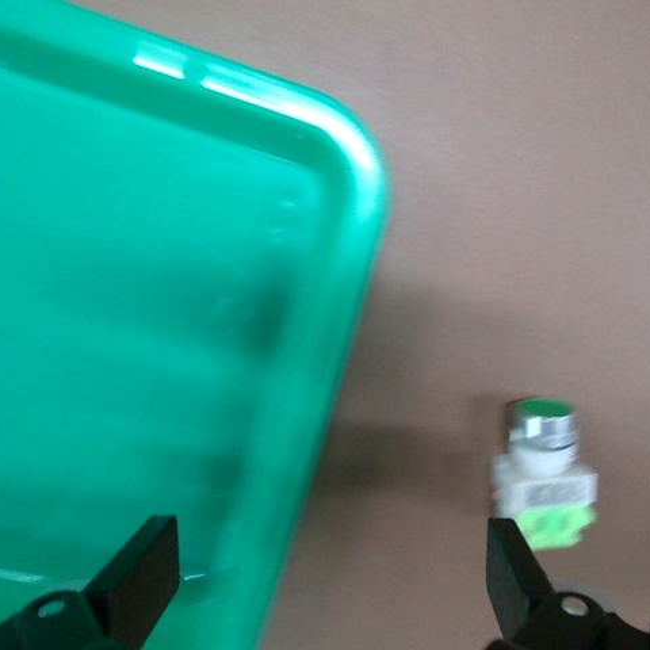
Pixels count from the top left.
1. Looking at the image, is the green tray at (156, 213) situated on the gripper's left or right?
left
2. depth of the green tray
No need to be exact.
211 mm
3. Determine, in the wrist camera frame, whether the TCP must shift up or down to point straight at the green tray.
up
